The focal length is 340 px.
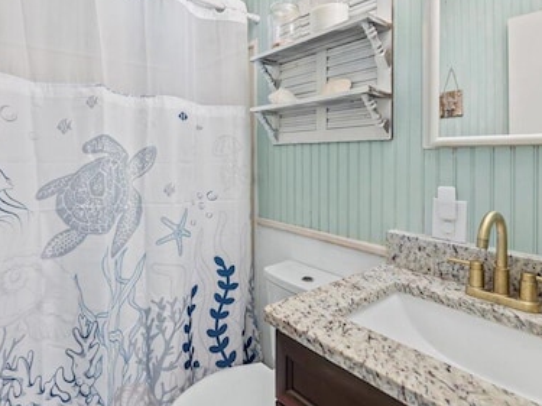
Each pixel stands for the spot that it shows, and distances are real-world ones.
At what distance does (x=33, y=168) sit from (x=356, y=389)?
113cm

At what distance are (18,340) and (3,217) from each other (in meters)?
0.41

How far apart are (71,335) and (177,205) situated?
605mm

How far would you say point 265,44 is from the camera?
63.0 inches

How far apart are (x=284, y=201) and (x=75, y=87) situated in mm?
972

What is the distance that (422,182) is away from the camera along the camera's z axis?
3.71 ft

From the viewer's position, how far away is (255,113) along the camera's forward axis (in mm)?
1599

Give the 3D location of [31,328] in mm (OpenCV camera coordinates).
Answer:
(-817, 420, 1128)

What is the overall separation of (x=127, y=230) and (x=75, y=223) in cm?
19

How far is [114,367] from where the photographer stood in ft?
4.30

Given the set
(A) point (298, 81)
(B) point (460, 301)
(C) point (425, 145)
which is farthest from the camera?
(A) point (298, 81)

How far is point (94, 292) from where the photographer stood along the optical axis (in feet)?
4.05

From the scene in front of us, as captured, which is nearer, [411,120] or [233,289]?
[411,120]

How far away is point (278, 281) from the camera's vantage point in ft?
4.59

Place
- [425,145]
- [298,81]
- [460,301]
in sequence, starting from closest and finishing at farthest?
1. [460,301]
2. [425,145]
3. [298,81]

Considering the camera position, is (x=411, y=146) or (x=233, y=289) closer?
(x=411, y=146)

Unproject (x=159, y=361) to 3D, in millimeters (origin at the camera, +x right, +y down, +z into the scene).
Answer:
(-469, 645, 1440)

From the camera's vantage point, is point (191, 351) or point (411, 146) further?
point (191, 351)

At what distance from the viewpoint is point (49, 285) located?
1.16 m

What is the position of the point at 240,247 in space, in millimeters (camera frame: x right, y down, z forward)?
(-158, 205, 1664)

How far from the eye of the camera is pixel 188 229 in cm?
149

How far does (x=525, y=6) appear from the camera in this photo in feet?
2.94

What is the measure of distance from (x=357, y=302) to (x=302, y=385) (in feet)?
0.78
